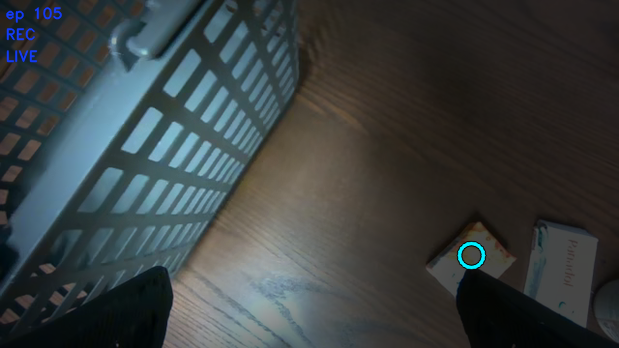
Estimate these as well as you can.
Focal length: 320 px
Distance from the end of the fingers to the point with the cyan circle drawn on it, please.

0.288 m

